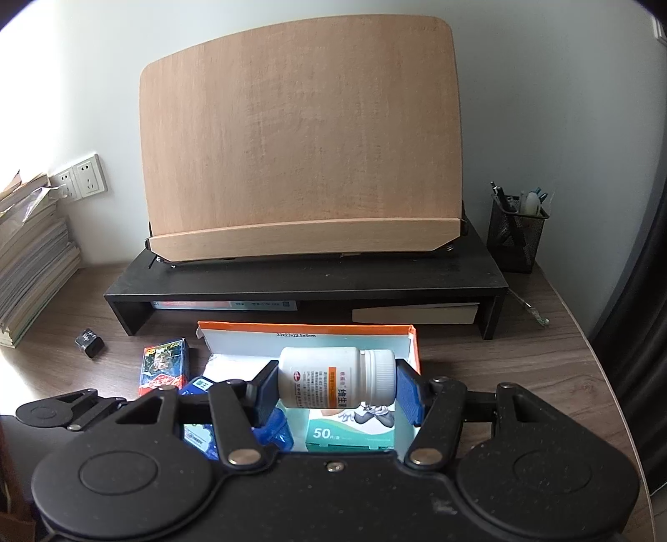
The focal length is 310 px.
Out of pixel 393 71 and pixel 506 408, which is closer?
pixel 506 408

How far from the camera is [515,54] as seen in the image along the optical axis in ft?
0.956

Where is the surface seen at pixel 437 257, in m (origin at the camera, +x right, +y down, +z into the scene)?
(0.112, -0.038, 0.326)

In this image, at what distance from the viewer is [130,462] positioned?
0.046 meters

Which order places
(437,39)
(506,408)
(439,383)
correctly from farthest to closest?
(437,39) > (439,383) > (506,408)

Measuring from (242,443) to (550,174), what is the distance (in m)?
0.554

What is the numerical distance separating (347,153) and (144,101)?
278 millimetres

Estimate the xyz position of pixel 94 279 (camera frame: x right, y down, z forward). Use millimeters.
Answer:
(-525, -27, 524)

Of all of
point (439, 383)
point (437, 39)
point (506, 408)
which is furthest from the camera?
point (437, 39)

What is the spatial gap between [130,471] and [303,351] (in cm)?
9.7

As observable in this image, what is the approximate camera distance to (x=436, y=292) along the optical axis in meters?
0.291

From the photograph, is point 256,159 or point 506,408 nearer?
point 506,408

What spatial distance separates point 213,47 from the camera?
0.258 m

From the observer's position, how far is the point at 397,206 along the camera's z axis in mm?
320

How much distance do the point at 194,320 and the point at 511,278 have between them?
457 millimetres

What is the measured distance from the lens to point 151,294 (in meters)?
0.324

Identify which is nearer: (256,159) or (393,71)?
(393,71)

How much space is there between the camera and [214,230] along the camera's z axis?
337 millimetres

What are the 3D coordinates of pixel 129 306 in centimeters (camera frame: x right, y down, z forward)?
(-29.3, 2.0, 37.0)

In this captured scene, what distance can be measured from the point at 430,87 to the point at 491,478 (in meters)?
0.339

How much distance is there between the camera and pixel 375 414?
9.19 inches

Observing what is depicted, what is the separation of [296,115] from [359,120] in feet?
0.220

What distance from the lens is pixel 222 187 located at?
1.079ft
